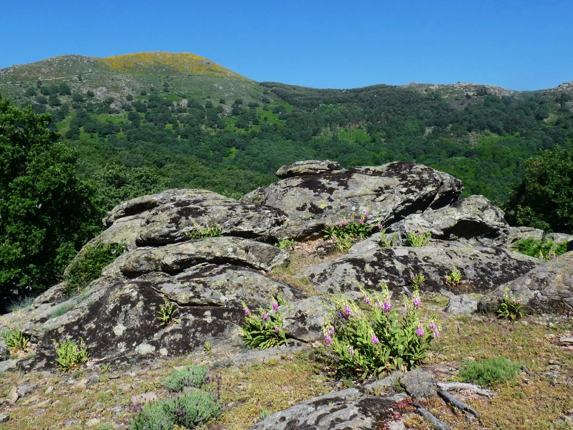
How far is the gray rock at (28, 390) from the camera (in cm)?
712.9
